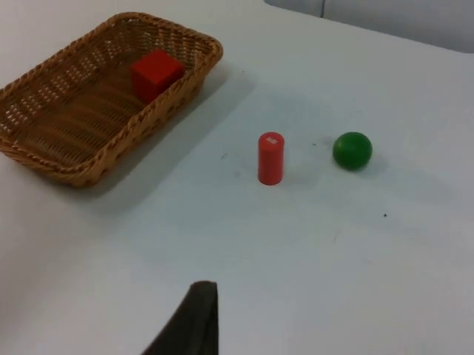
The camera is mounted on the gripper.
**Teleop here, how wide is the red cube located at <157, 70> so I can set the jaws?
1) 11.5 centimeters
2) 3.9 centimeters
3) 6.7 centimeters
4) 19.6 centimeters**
3

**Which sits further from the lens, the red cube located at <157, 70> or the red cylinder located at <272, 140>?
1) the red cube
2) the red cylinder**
1

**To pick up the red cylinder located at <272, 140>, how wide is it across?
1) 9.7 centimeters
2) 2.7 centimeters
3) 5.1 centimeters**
2

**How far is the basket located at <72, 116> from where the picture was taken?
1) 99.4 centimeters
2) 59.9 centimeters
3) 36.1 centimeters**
2

